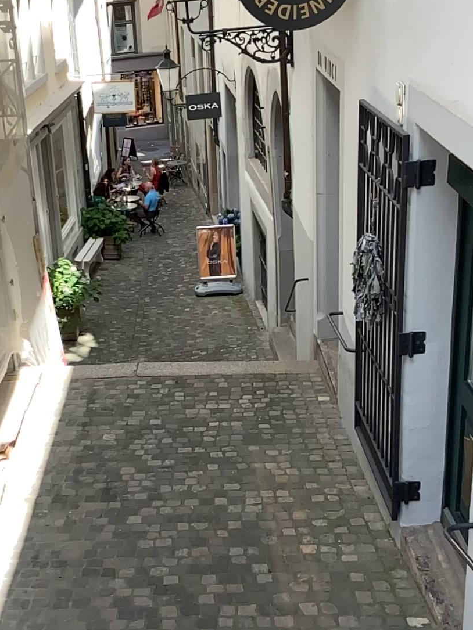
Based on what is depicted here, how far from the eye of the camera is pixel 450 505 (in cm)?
487

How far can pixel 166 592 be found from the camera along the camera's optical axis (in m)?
4.66

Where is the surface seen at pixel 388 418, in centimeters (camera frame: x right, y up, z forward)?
(81, -56, 504)

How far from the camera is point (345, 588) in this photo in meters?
4.68

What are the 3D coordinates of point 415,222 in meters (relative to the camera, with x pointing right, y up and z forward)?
(0.85, 0.44, 4.51)

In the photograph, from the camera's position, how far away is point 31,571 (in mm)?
4905

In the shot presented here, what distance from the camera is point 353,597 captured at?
460 centimetres

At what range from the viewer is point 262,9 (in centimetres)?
448

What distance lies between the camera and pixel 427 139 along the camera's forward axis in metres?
4.33

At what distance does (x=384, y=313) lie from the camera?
4.91m

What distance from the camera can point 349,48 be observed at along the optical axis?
505 cm
